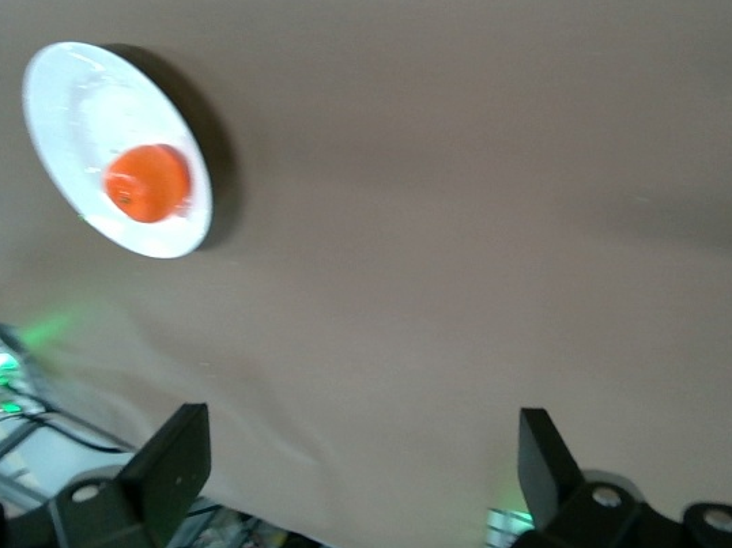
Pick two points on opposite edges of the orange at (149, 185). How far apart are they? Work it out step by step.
Physical size ≈ 6.9 cm
Endpoints: (132, 150), (165, 217)
Size in the image = sqrt((165 - 132)^2 + (217 - 150)^2) = 75 px
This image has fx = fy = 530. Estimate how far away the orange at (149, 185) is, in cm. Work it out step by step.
Depth = focal length * physical size / size in the image = 530 * 6.9 / 75 = 48.8 cm
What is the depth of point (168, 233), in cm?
54.3
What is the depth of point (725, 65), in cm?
30.5
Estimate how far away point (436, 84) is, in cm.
37.9
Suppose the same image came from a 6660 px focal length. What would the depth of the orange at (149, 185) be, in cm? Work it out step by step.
Depth = focal length * physical size / size in the image = 6660 * 6.9 / 75 = 612.7 cm
